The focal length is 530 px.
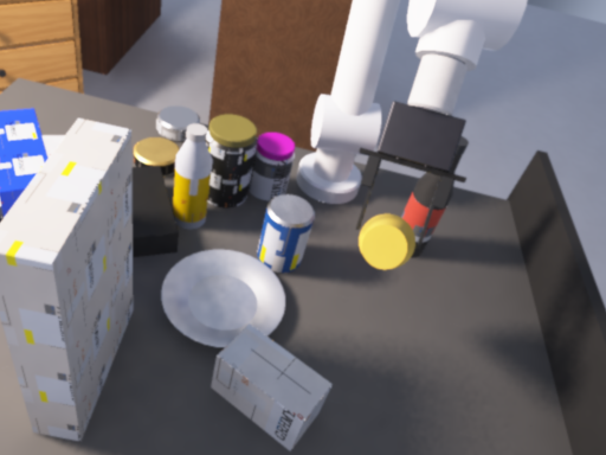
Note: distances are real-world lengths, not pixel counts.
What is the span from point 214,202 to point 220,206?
0.045ft

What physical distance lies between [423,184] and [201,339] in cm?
42.4

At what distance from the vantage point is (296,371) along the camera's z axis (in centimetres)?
64.7

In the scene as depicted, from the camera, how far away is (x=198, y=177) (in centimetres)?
81.4

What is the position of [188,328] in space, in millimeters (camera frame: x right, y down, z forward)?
(-158, 140, 728)

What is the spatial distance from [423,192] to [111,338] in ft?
1.698

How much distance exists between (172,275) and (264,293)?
141 millimetres

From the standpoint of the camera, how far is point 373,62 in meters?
0.875

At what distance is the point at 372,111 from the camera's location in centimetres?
92.9

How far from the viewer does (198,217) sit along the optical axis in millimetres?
876

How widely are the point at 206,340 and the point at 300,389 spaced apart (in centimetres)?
15.9

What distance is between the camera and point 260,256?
85.3 centimetres

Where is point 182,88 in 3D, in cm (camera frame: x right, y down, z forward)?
(-60.6, -70.1, 266.4)

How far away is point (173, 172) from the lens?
97.1cm

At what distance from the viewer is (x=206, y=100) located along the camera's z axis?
103.54 inches

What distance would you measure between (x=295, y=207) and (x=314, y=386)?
0.282m

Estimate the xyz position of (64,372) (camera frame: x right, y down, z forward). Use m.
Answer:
(-0.230, 0.140, 0.505)

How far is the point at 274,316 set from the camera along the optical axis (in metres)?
0.774
